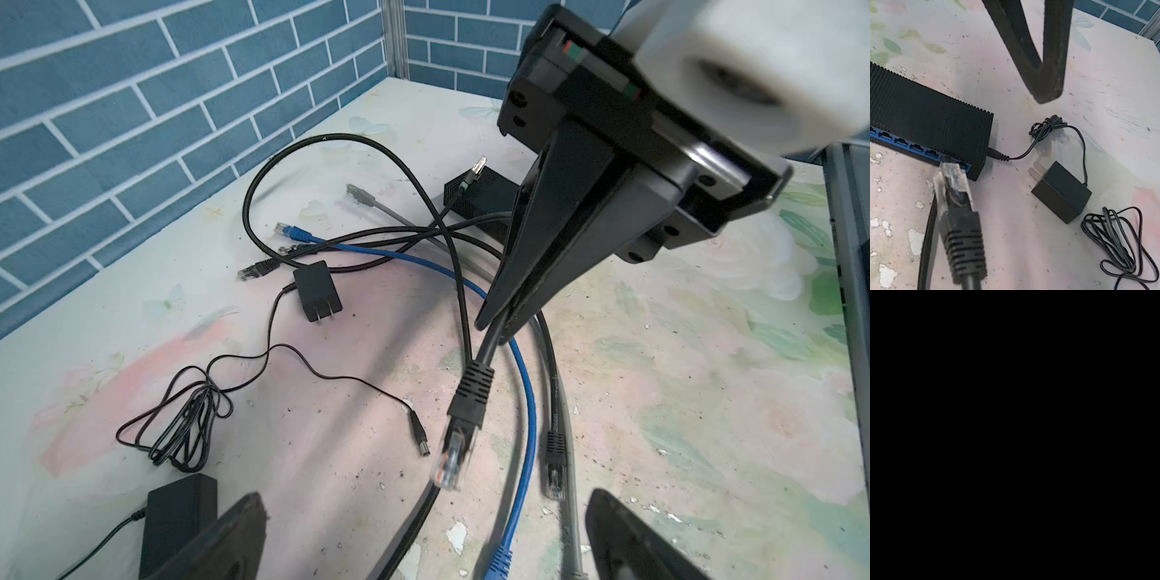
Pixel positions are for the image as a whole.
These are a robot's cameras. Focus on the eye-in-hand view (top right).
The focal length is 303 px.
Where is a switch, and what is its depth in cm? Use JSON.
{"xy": [913, 110], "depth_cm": 28.1}
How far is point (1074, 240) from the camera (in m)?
0.31
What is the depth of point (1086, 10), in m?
0.65
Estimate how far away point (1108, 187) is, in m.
0.37
